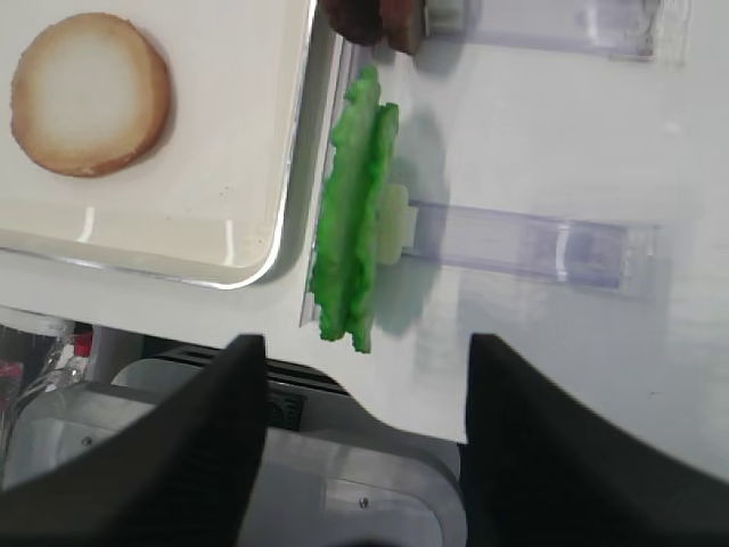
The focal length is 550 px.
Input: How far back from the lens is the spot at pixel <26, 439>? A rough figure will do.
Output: 603 mm
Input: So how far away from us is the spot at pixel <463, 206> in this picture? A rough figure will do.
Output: 315 mm
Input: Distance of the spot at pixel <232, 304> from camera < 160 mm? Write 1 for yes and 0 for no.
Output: 0
